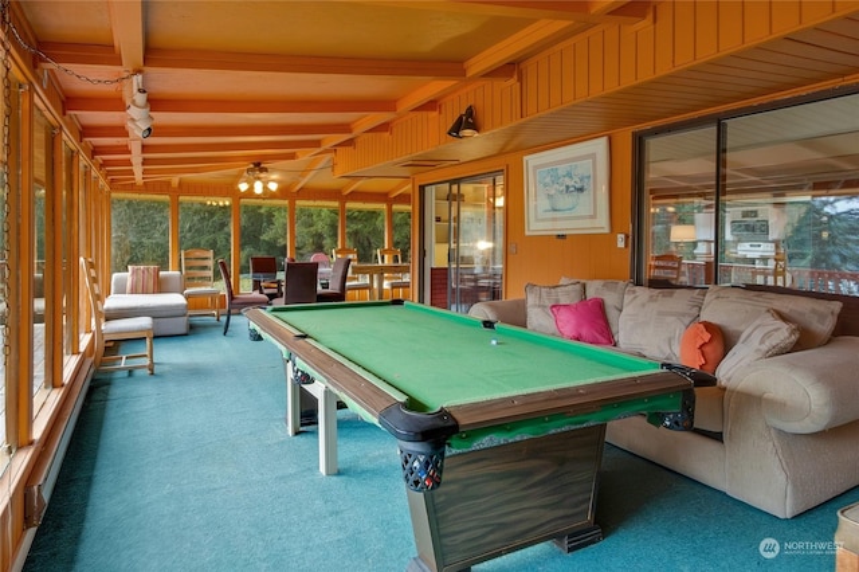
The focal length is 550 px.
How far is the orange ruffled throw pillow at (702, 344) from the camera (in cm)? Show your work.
Edge pixels: (706, 321), (706, 372)
Actual size ≈ 28.6 cm
Apparent size = 372 - 321 = 51 px
Distance from the camera = focal length × actual size / apparent size = 550 × 28.6 / 51 = 308.4 cm
